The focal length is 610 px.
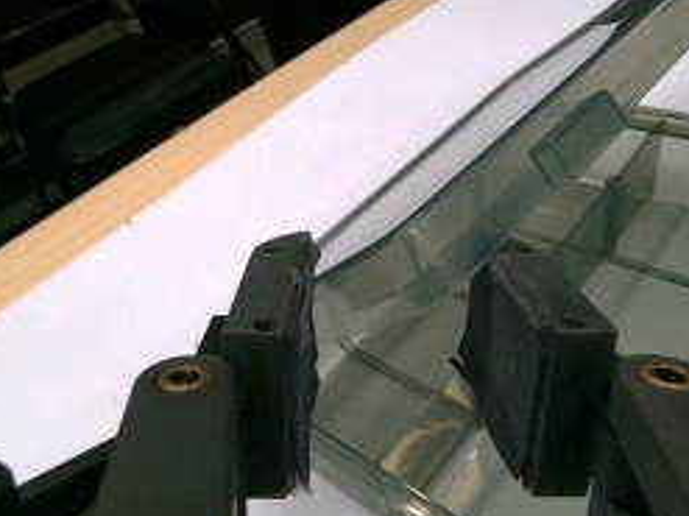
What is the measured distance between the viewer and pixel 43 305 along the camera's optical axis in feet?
1.019

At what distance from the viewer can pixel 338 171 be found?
1.137 ft

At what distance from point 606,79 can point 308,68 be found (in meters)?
0.431

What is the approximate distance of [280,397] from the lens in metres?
0.079

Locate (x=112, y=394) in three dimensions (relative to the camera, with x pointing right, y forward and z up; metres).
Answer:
(-0.097, 0.253, -0.058)

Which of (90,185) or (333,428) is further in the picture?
(90,185)

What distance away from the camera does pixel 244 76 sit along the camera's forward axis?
3.812 feet

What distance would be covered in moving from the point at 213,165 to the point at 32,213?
1546 mm

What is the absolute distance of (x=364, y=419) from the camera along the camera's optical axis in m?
0.216

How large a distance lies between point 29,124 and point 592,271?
1059 millimetres

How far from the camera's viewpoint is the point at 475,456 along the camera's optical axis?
19.6 centimetres

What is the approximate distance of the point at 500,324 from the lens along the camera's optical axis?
0.089 m

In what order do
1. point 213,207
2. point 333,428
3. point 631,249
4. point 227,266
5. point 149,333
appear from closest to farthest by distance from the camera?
point 333,428, point 631,249, point 149,333, point 227,266, point 213,207

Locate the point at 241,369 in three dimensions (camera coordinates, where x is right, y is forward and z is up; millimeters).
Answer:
(-13, 78, -15)

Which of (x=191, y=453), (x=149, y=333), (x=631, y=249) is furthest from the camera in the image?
(x=149, y=333)

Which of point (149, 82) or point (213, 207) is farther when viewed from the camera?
point (149, 82)

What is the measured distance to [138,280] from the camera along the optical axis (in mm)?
309

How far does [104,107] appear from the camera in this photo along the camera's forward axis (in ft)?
3.468

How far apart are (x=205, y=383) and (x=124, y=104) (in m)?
1.094

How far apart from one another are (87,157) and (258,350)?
104.3 cm

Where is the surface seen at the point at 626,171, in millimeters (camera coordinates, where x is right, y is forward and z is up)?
(109, 233, 33)

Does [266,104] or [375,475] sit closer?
[375,475]

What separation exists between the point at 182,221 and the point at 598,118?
265 millimetres
